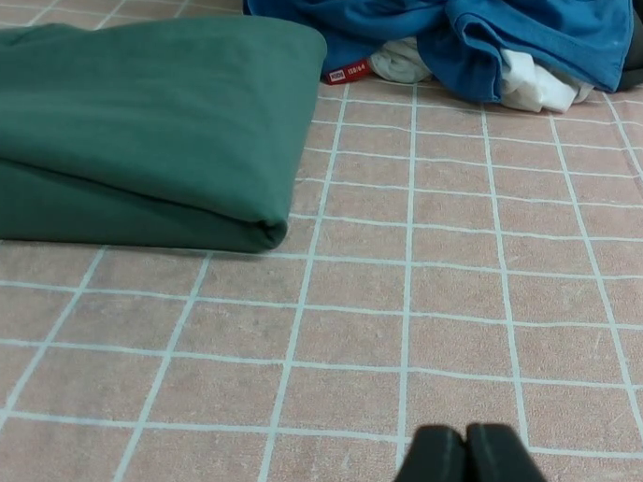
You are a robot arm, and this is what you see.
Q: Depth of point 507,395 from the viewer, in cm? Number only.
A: 33.1
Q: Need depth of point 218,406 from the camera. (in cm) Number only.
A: 32.2
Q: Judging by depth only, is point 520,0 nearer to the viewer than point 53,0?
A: Yes.
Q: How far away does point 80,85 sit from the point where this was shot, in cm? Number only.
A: 46.3
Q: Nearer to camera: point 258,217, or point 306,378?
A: point 306,378
